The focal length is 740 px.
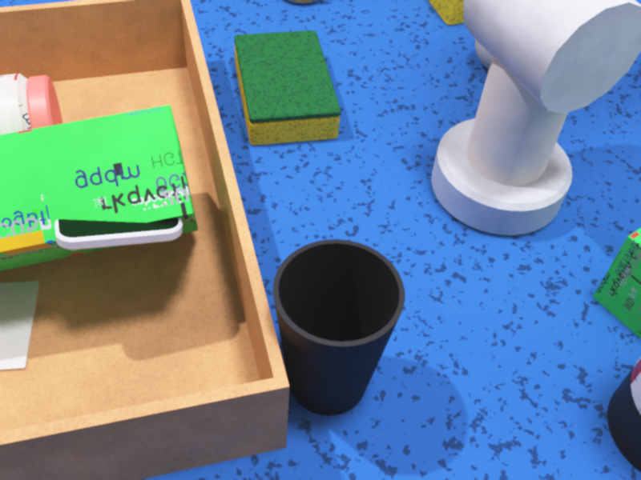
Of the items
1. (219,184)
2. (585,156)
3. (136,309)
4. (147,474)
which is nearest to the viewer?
(147,474)

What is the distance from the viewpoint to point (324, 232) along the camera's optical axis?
21.82 inches

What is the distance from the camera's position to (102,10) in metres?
0.60

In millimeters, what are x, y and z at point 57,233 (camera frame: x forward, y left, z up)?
(415, 148, 4)

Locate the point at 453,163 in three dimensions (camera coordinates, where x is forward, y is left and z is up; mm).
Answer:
(560, -100, 58)

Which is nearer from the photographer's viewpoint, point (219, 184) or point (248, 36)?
point (219, 184)

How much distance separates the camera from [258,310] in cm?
41.5

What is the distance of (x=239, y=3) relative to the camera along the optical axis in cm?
74.3

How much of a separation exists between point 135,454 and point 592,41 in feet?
1.15

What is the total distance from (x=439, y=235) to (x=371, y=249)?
15.3 centimetres

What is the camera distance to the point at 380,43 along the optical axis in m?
0.71

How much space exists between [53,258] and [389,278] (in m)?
0.24

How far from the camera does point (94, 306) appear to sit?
0.50 m

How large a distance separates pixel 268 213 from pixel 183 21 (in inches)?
7.62

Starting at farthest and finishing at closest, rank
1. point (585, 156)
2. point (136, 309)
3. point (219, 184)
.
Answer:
1. point (585, 156)
2. point (219, 184)
3. point (136, 309)

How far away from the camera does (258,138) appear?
1.980 feet

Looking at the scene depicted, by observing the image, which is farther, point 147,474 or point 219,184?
point 219,184

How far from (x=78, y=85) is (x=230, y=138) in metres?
0.15

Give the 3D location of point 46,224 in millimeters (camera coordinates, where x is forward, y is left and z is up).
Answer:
(424, 157, 9)

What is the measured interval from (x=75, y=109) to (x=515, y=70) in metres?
0.36

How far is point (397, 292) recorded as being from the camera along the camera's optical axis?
0.40 m

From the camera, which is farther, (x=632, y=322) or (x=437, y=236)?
(x=437, y=236)

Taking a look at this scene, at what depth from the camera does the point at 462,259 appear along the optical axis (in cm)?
54.5
